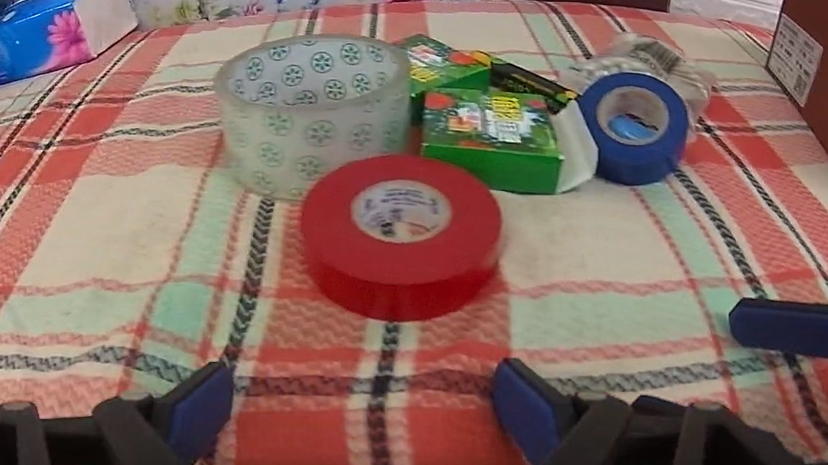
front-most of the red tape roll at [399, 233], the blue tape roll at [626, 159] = the red tape roll
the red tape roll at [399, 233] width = 6.8 centimetres
